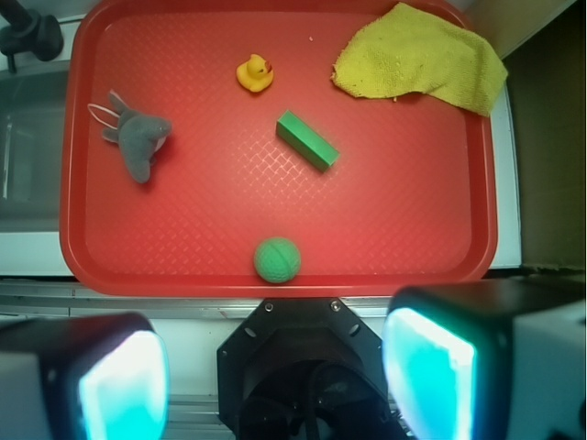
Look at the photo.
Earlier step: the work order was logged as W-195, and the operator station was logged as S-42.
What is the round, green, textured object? It is a ball.
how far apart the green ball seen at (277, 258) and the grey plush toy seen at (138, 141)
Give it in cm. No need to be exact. 15 centimetres
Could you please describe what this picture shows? The picture shows several small objects and a cloth on a tray, viewed from above, with parts of a robotic gripper visible along the lower edge.
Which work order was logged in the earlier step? The work order logged was W-195.
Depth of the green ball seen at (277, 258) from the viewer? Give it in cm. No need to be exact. 25 centimetres
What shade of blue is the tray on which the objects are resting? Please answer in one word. Red
